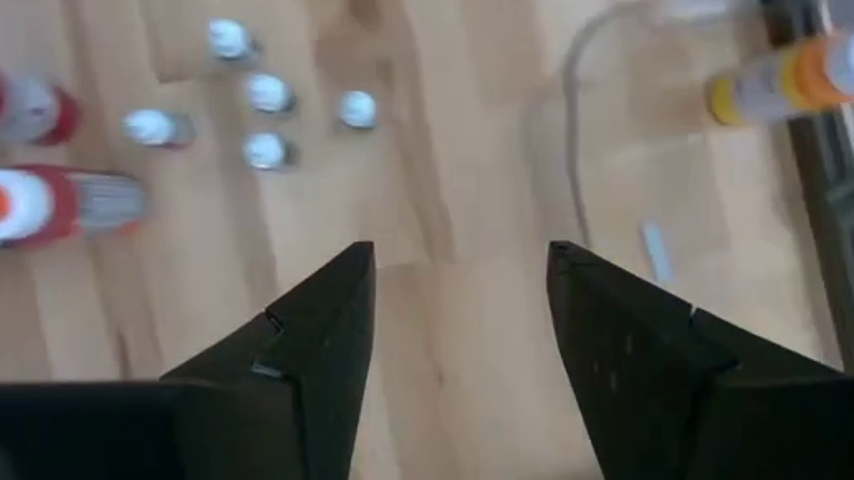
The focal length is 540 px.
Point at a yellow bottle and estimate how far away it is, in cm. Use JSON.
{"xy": [841, 67], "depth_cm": 22.8}
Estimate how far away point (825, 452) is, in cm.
4.6
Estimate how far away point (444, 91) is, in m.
0.310
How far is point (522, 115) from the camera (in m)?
0.313
